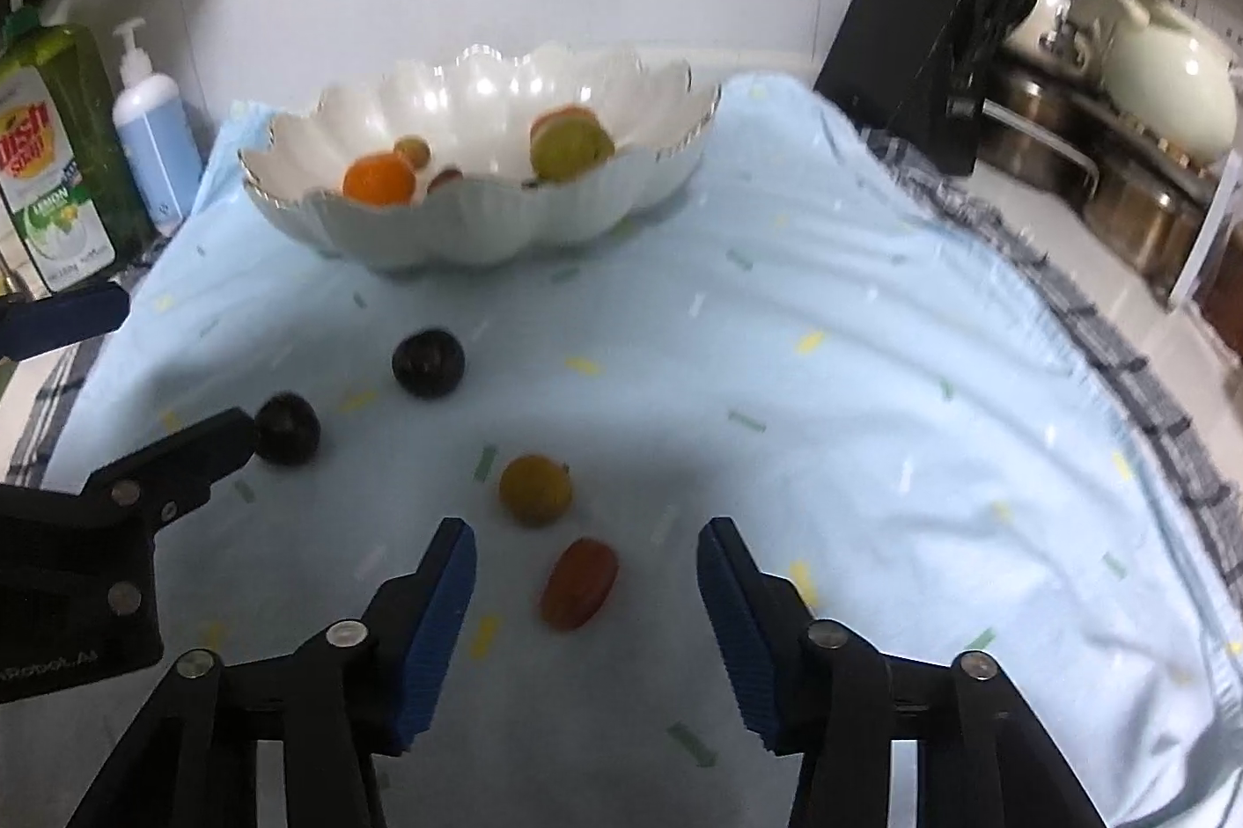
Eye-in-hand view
Prompt: In 'from the camera, the pump bottle located at <156, 138> is on the ___ of the yellow-brown fruit located at <535, 488>', which option is incorrect, right or left? Answer in JSON.
Response: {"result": "right"}

Prompt: In a camera frame with z pointing forward, is the z-offset from the pump bottle located at <156, 138> to the small red fruit located at <578, 583> positive or negative? Answer in JSON.
Response: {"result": "negative"}

Prompt: To make 'the pump bottle located at <156, 138> is ___ the camera than the yellow-brown fruit located at <535, 488>' false, which would you put in the blank, closer to or farther from? Answer in JSON.
Response: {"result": "closer to"}

Prompt: With x increasing rightward in the image, would sorting the list [the yellow-brown fruit located at <535, 488>, the pump bottle located at <156, 138>] by ascending x leave it unchanged? Answer in JSON.
Response: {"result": "no"}

Prompt: Trimming the picture strip by strip from its bottom, does the pump bottle located at <156, 138> survive longer than the yellow-brown fruit located at <535, 488>? Answer in JSON.
Response: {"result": "yes"}

